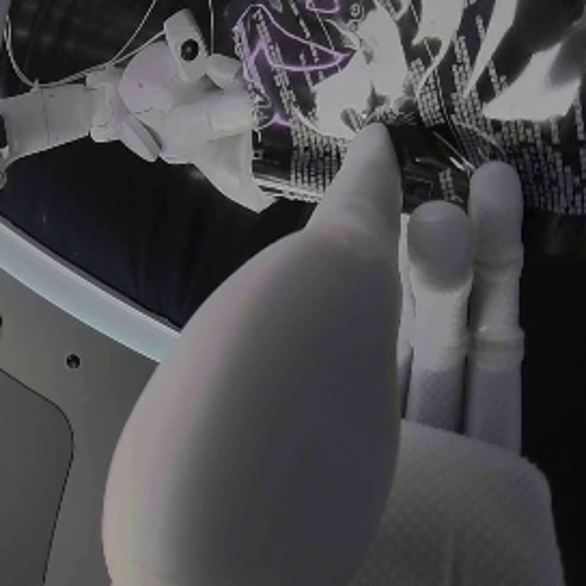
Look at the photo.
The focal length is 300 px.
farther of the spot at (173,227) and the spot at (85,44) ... spot at (173,227)
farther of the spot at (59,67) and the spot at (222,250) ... spot at (222,250)
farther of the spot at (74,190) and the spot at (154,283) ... spot at (154,283)
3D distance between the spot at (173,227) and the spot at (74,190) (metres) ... 0.62
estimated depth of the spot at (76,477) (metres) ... 1.17
